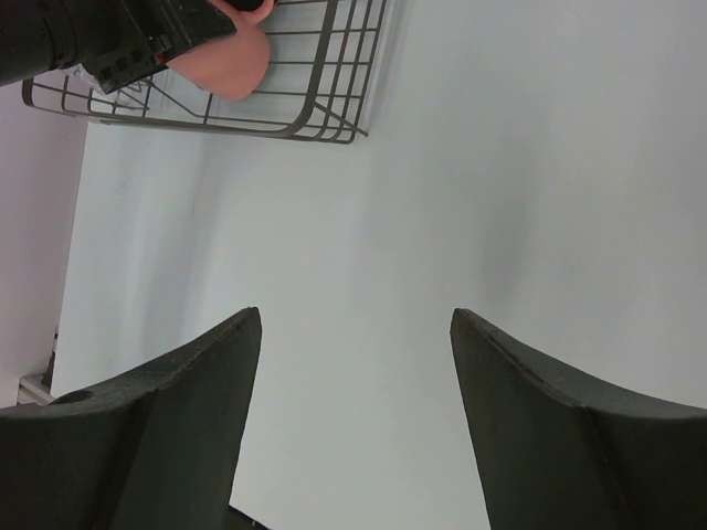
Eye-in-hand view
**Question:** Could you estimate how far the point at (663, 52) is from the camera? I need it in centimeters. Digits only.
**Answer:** 29.0

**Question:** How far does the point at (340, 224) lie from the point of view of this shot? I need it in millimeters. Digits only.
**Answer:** 408

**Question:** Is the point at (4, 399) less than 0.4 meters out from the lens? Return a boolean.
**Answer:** False

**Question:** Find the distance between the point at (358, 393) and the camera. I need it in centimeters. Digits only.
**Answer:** 39.4

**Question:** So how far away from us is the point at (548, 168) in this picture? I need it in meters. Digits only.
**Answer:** 0.322

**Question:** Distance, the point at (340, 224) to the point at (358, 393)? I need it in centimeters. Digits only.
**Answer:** 15.7

